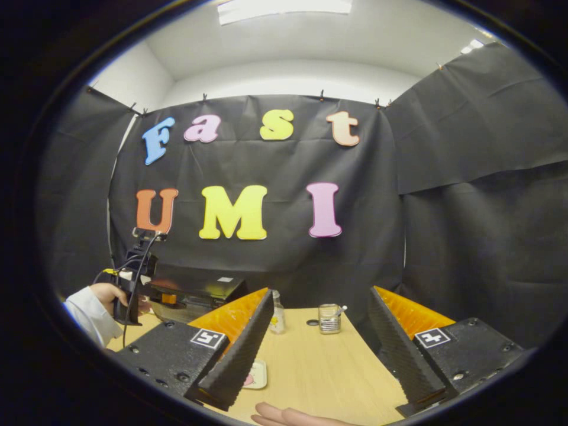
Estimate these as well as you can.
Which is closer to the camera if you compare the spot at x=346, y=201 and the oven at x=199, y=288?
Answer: The oven at x=199, y=288.
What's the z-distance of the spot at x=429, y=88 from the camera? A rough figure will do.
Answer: 59cm.
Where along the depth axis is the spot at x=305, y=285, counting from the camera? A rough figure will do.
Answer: 89cm.
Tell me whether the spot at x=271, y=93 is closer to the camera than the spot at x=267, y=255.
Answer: No.
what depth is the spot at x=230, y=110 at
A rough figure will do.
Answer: 103cm.
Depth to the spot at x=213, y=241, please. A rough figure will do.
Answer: 93cm.
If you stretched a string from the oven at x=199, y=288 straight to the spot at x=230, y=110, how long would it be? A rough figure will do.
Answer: 113cm.
